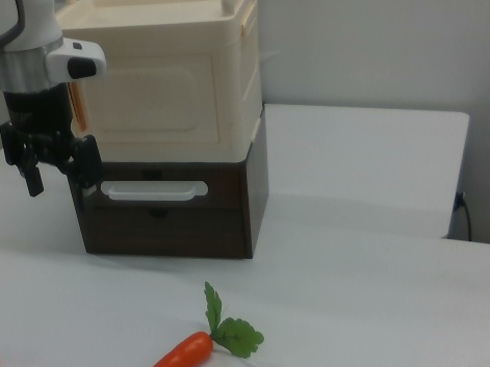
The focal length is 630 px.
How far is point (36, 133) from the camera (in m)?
0.751
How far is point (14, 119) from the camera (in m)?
0.754
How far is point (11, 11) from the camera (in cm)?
63.8
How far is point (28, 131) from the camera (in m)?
0.751
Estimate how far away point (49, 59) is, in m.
0.704
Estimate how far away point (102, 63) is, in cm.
72.7
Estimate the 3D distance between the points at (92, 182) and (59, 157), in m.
0.052
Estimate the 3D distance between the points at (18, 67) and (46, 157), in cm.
13.3
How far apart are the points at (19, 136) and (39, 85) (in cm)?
12.1
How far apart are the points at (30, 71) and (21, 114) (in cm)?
6.0
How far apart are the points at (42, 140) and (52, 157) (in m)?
0.026
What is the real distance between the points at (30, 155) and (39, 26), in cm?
17.5
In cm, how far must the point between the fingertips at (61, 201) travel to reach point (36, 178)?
4.9
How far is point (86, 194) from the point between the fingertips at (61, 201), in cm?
6.3
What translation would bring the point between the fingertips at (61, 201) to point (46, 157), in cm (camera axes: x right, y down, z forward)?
-1.1, -5.3, -4.9
